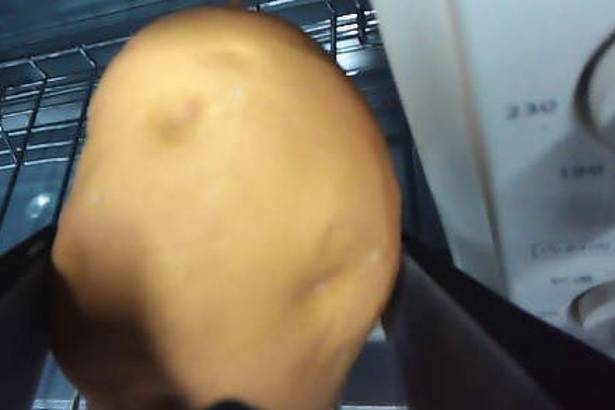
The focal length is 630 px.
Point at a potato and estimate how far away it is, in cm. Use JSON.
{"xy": [226, 249], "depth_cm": 9.0}
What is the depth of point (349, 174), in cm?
9.6
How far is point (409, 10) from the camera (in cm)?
7.6
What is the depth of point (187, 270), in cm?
9.1
